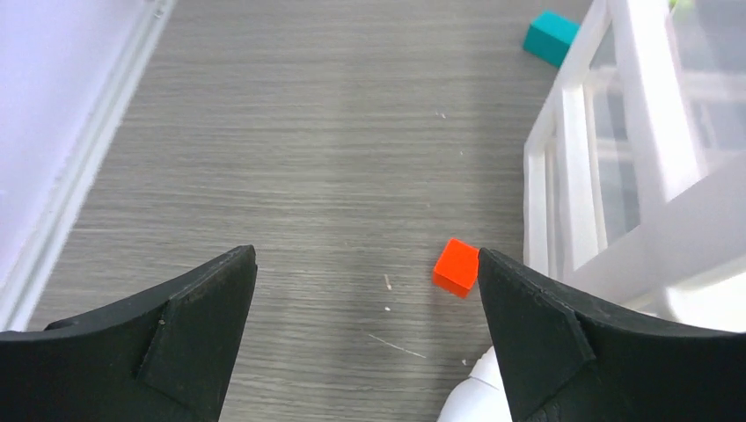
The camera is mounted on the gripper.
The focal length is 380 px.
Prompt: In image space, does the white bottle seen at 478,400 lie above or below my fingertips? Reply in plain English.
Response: The white bottle seen at 478,400 appears below the fingertips in the 2D image.

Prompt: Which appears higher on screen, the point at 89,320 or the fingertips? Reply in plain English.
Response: The fingertips are higher in the shot.

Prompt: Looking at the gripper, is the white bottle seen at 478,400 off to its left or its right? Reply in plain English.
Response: Relative to my fingers, the white bottle seen at 478,400 is on my right.

